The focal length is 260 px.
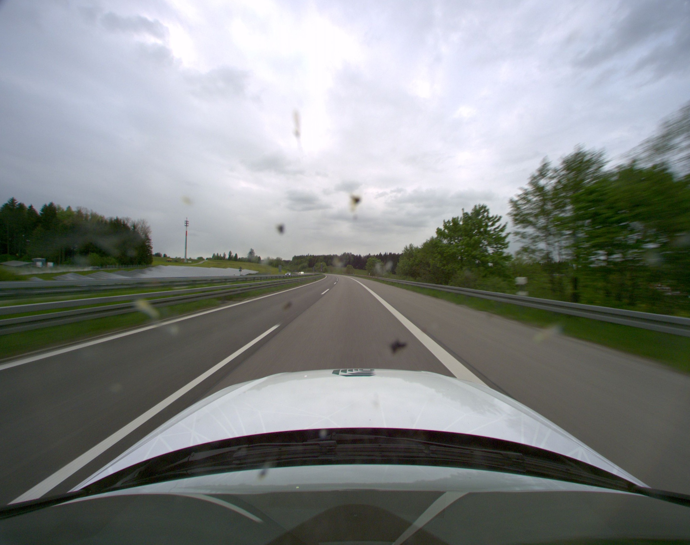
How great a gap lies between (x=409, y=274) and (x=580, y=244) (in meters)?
33.5

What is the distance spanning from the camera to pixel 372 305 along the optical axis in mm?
11924

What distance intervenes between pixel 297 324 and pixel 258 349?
2.59 metres

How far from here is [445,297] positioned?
565 inches

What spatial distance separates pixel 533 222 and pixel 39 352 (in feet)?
78.8

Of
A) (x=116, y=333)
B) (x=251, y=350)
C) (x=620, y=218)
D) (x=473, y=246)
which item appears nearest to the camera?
(x=251, y=350)

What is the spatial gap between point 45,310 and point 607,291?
86.0ft

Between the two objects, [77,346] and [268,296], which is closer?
[77,346]

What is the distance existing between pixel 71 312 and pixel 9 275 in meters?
32.7

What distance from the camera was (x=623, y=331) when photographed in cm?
531

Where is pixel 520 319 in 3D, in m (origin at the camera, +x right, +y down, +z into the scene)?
(5.25, 1.47, 7.93)

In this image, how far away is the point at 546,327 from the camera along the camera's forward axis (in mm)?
6885

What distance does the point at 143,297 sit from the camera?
905cm

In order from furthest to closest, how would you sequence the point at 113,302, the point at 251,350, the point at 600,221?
the point at 600,221 > the point at 113,302 > the point at 251,350

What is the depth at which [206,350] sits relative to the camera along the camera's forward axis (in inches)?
209

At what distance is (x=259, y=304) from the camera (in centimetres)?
1356

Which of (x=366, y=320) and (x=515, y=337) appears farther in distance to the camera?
(x=366, y=320)

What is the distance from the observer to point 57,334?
5.80 metres

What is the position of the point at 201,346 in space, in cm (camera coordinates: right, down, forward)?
(-320, 161, 558)

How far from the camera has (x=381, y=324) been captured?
24.7 ft

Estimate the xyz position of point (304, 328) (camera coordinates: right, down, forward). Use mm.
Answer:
(-1252, 1575, 7186)

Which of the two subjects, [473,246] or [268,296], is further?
[473,246]

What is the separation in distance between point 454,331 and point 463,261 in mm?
32314
